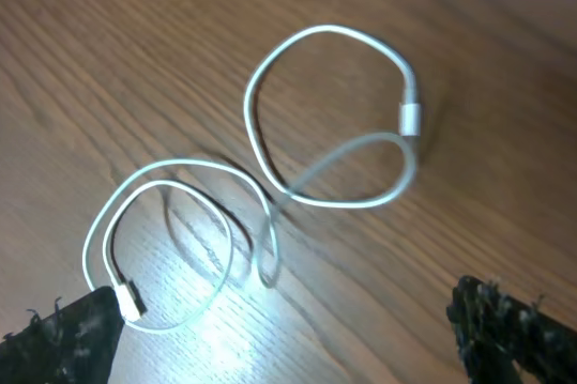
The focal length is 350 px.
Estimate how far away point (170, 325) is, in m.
0.245
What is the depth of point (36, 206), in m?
0.269
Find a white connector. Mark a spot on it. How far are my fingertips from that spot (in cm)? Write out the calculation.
Where the fingertips would meet: at (275, 317), depth ≈ 9.5 cm
White connector: at (131, 312), depth ≈ 25.2 cm
Ahead = object depth − fingertip depth = 25.2 − 9.5 = 15.7 cm
Right of the fingertips ≈ -10.6 cm
Down from the fingertips ≈ 5.5 cm
Total distance = √(ahead² + right² + down²) = √(15.7² + (-10.6)² + 5.5²) = 19.7 cm
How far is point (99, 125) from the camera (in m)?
0.246
